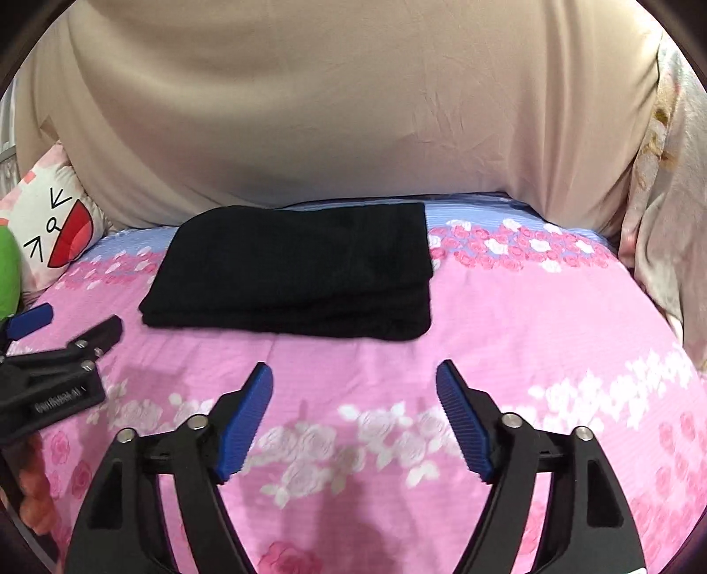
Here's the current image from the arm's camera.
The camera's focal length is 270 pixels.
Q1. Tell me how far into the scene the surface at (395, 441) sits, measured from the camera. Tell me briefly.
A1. About 148 mm from the camera.

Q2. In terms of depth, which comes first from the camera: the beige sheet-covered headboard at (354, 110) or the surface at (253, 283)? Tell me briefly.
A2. The surface at (253, 283) is closest.

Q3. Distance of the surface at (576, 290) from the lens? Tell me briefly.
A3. Roughly 245 mm from the viewpoint.

